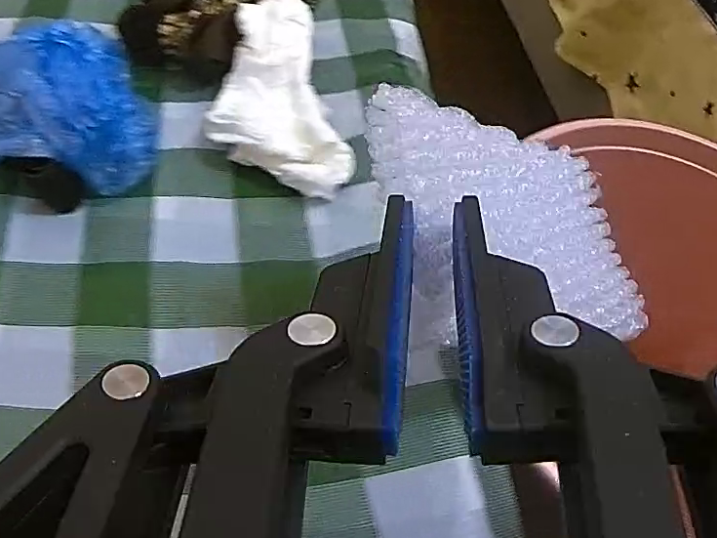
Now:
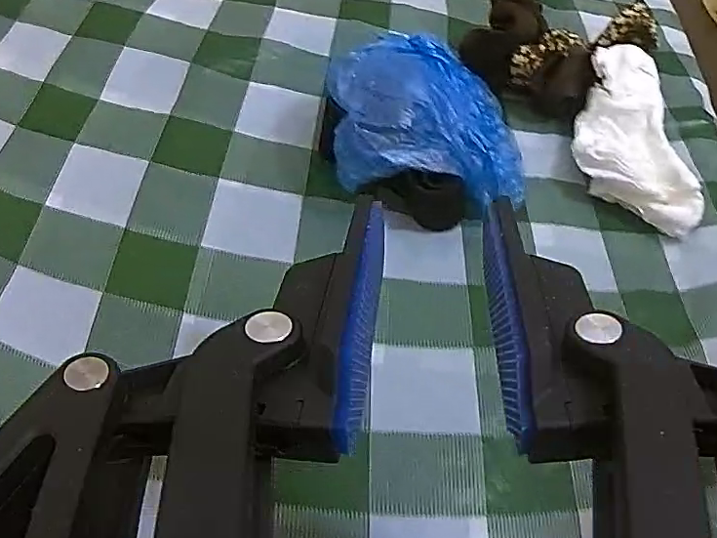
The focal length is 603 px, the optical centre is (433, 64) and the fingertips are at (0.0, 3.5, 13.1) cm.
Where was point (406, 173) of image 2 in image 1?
[5, 161]
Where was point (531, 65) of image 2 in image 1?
[179, 34]
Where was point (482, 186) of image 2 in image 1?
[87, 165]
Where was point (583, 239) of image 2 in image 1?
[213, 210]
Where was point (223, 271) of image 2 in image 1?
out of view
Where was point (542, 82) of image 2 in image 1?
[189, 49]
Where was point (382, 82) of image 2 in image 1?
out of view
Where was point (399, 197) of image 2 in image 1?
[28, 183]
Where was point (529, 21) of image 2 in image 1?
out of view
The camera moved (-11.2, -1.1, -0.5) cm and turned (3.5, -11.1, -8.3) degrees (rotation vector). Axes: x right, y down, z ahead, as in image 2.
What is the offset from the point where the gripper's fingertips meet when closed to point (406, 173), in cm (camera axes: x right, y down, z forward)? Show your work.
Same point in image 1: (5, 161)
Lens distortion: too large to triangulate
Depth ≈ 21.0 cm
Right of the camera = (x − centre x) × depth ÷ focal length = (406 − 433) × 21.0 ÷ 603 = -0.9 cm
Down from the camera = (y − centre y) × depth ÷ focal length = (173 − 64) × 21.0 ÷ 603 = 3.8 cm
Offset = (right, down, depth) − fingertips = (-0.9, 3.8, 21.0) − (0.0, 3.5, 13.1) = (-0.9, 0.3, 7.9) cm
Between the fingers? no
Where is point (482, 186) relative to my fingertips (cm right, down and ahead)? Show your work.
Same point in image 1: (87, 165)
Lens distortion: too large to triangulate
Depth ≈ 22.0 cm
Right of the camera = (x − centre x) × depth ÷ focal length = (482 − 433) × 22.0 ÷ 603 = 1.8 cm
Down from the camera = (y − centre y) × depth ÷ focal length = (186 − 64) × 22.0 ÷ 603 = 4.5 cm
Offset = (right, down, depth) − fingertips = (1.8, 4.5, 22.0) − (0.0, 3.5, 13.1) = (1.8, 1.0, 8.9) cm
Between the fingers? no
